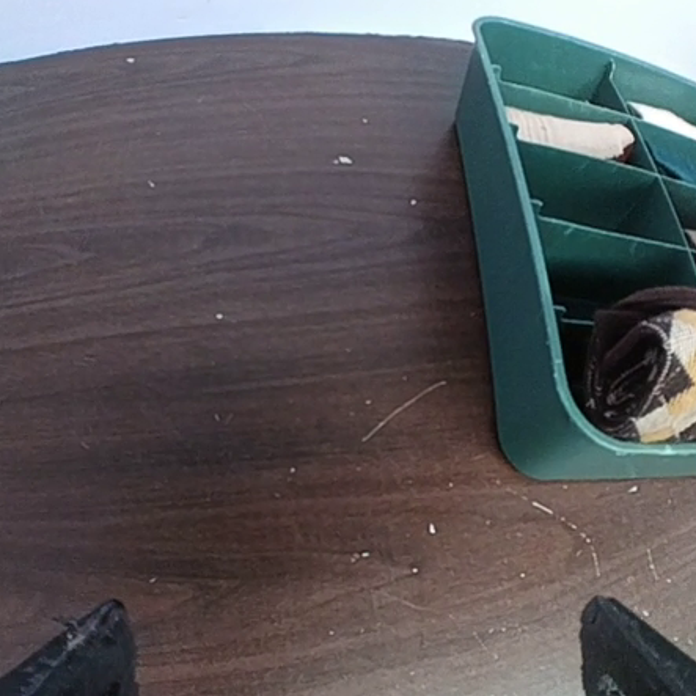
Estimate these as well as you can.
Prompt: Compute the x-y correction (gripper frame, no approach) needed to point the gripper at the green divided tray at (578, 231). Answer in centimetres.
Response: Aligning the claw with the green divided tray at (578, 231) in the gripper frame takes 11.2 centimetres right and 4.4 centimetres up.

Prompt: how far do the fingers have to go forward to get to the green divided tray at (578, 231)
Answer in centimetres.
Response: About 19.6 centimetres, forward only.

